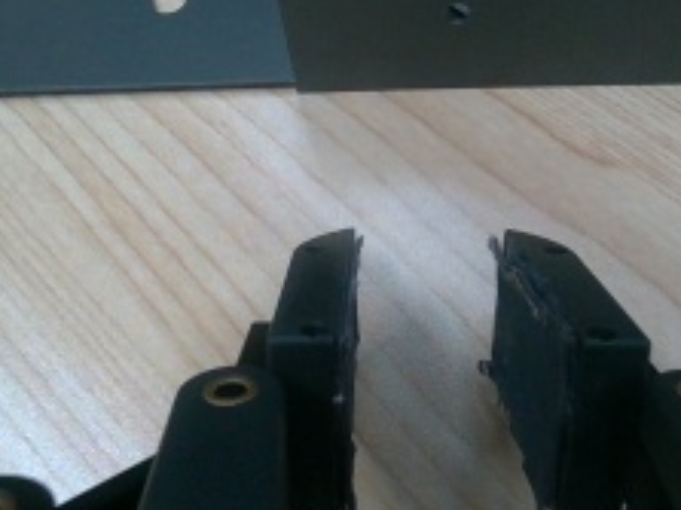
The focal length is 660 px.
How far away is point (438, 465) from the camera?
0.104m

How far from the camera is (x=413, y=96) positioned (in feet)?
0.454

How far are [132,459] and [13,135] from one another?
0.253 ft

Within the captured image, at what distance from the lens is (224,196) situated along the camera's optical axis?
13.1 cm

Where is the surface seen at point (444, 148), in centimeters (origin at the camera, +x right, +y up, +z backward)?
(2.1, 2.1, -13.2)

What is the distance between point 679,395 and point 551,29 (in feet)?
0.263

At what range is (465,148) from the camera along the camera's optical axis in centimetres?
13.1

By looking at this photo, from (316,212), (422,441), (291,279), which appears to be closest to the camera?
(291,279)

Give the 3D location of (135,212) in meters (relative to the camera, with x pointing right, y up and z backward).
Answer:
(-0.040, 0.008, -0.131)

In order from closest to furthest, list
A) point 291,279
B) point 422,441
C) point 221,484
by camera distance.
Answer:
1. point 221,484
2. point 291,279
3. point 422,441

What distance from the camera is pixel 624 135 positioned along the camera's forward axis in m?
0.129

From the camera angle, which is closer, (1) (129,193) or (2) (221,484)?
(2) (221,484)

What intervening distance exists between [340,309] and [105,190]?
0.078 m

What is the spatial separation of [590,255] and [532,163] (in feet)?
0.072

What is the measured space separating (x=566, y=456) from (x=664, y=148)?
0.262ft

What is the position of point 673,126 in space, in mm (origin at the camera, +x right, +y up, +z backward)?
(66, 25, -129)

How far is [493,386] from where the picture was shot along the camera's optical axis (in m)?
0.109

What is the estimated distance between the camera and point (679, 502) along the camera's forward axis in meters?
0.057

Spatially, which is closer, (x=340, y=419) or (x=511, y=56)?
(x=340, y=419)

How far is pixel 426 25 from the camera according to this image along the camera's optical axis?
124 millimetres

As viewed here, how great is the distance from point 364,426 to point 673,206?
0.070m

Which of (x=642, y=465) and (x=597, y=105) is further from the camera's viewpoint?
(x=597, y=105)

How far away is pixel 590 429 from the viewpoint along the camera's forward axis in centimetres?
7.1
